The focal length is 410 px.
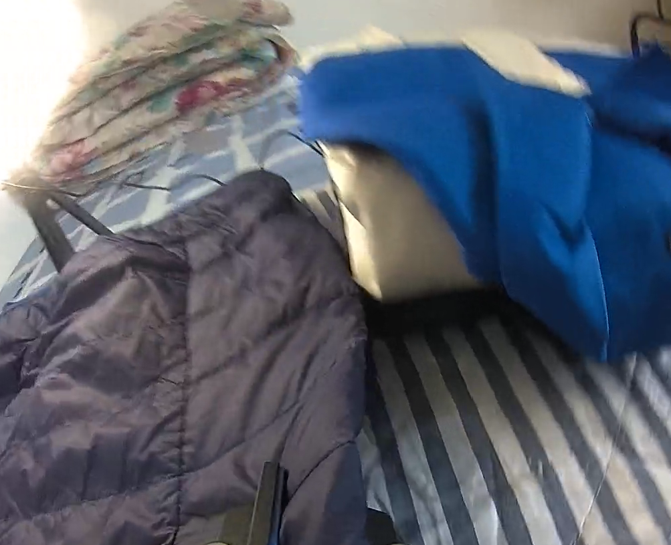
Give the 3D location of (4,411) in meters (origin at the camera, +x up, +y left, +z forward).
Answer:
(-0.114, 0.314, 0.279)

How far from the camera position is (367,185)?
0.186 metres

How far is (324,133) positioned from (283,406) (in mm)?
137

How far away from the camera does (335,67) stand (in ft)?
0.855

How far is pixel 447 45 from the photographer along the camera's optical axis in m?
0.289

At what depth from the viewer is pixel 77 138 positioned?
0.819 m

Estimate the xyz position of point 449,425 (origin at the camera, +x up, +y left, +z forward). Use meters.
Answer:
(-0.074, -0.058, 0.189)

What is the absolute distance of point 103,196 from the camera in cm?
77.7

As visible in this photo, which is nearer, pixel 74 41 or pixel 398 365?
pixel 398 365

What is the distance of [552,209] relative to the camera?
15.4cm

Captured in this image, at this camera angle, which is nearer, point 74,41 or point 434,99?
point 434,99

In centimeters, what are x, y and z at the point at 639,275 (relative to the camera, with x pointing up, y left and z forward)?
(0.8, -14.1, 15.3)

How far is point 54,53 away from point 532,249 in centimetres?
118.8

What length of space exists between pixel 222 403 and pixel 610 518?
0.203m

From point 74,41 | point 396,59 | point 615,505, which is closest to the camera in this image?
point 615,505

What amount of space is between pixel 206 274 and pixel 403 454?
0.608ft

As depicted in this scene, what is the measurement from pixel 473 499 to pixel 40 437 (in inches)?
10.90

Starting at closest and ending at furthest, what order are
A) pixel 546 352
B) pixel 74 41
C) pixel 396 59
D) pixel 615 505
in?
pixel 615 505
pixel 546 352
pixel 396 59
pixel 74 41

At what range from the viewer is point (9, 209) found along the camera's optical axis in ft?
2.606

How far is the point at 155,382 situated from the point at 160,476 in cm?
6.3

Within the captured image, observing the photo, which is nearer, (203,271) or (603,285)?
(603,285)

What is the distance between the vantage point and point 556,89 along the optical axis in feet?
0.706

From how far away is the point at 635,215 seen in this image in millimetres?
158
